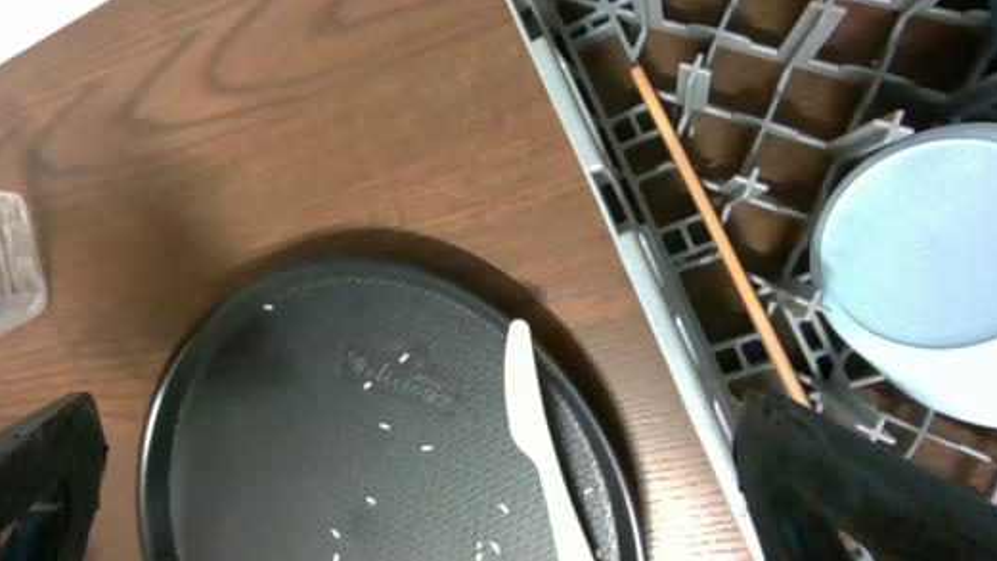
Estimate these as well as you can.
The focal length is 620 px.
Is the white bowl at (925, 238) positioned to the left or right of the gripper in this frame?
Right.
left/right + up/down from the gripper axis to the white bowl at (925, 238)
Right by 18.8 centimeters / down by 3.2 centimeters.
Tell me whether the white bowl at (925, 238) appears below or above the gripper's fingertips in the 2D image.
Above.
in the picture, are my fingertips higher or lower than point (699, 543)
Higher.
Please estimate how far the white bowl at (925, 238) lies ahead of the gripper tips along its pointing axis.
Around 13.5 centimeters.
